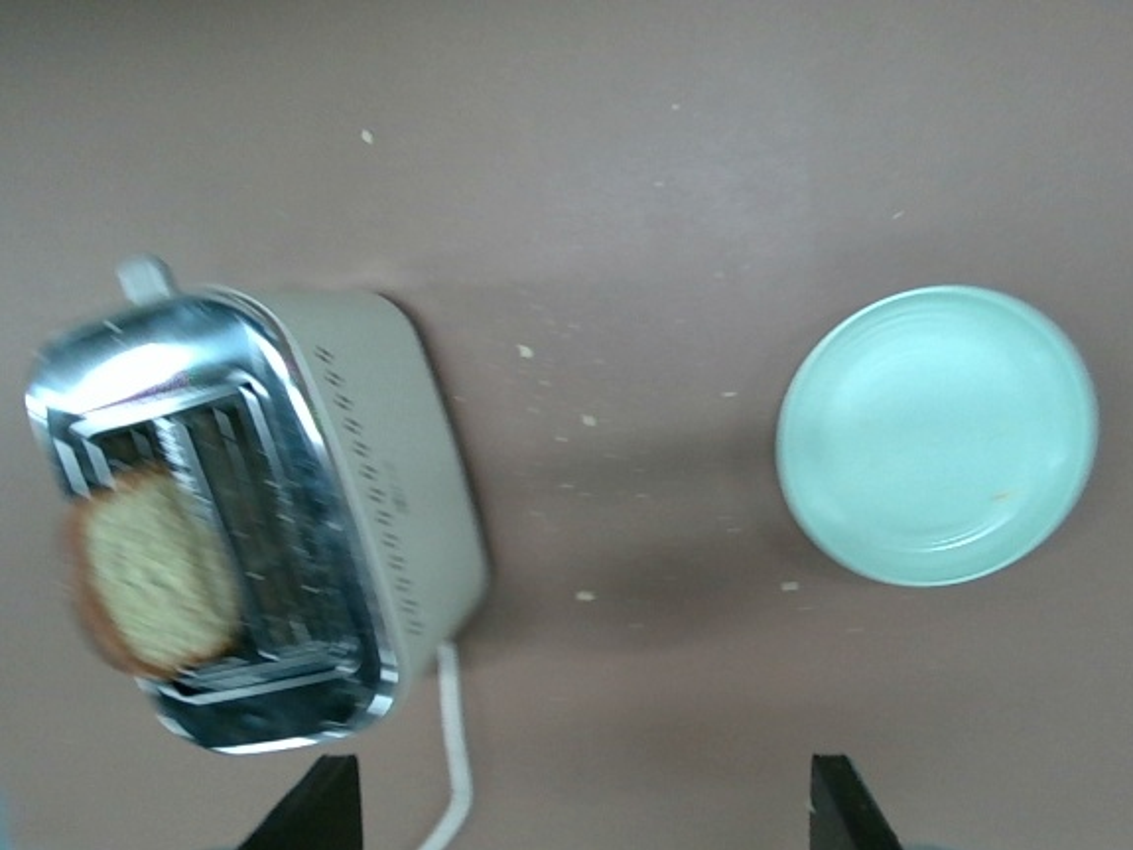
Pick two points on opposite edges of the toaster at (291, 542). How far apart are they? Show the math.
Actual size ~ 23.9 cm
Edges: (188, 292), (366, 724)
Apparent size = sqrt((366 - 188)**2 + (724 - 292)**2) = 467 px
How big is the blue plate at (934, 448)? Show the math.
Actual size ~ 20.2 cm
Edges: (779, 435), (1096, 435)
Apparent size = 1096 - 779 = 317 px
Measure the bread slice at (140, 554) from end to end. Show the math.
Actual size ~ 9.6 cm
Edges: (113, 490), (189, 666)
Apparent size = sqrt((189 - 113)**2 + (666 - 490)**2) = 192 px
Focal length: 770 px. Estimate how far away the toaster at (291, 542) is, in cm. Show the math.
Depth = focal length * actual size / apparent size = 770 * 23.9 / 467 = 39.4 cm
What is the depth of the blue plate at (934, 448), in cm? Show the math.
Depth = focal length * actual size / apparent size = 770 * 20.2 / 317 = 49.1 cm
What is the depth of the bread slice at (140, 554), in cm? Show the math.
Depth = focal length * actual size / apparent size = 770 * 9.6 / 192 = 38.5 cm
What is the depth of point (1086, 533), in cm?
51.9
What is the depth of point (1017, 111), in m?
0.462
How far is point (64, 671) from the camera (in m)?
0.645
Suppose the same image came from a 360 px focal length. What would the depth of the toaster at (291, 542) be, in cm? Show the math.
Depth = focal length * actual size / apparent size = 360 * 23.9 / 467 = 18.4 cm
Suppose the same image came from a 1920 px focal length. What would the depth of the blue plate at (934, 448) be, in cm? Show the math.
Depth = focal length * actual size / apparent size = 1920 * 20.2 / 317 = 122.3 cm
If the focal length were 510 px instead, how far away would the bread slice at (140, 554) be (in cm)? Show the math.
Depth = focal length * actual size / apparent size = 510 * 9.6 / 192 = 25.5 cm
